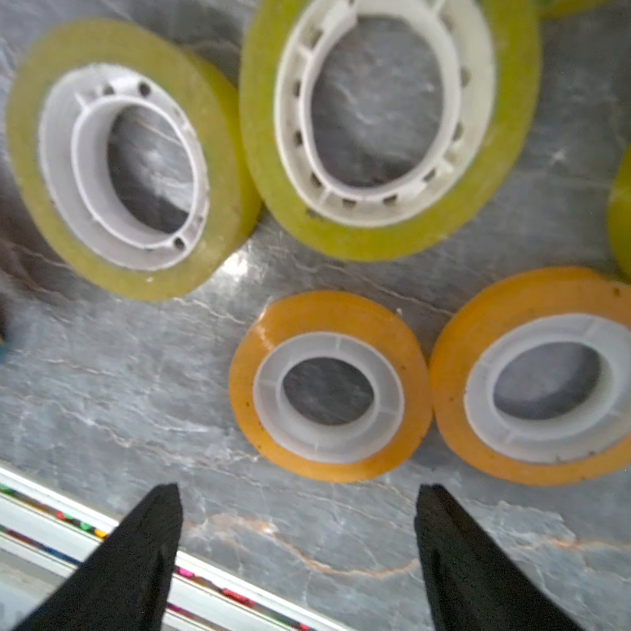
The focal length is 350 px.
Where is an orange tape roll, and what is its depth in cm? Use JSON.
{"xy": [335, 325], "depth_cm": 8.7}
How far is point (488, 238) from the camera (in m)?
0.079
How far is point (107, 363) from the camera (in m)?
0.111
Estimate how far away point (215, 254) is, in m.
0.072
